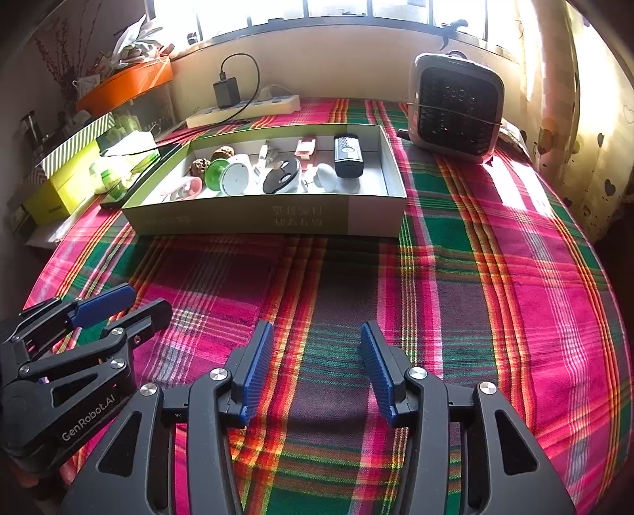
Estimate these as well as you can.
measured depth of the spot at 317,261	6.4 in.
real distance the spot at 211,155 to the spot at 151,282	7.7 in.
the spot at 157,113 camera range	17.5 in.
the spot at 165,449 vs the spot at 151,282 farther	The spot at 151,282.
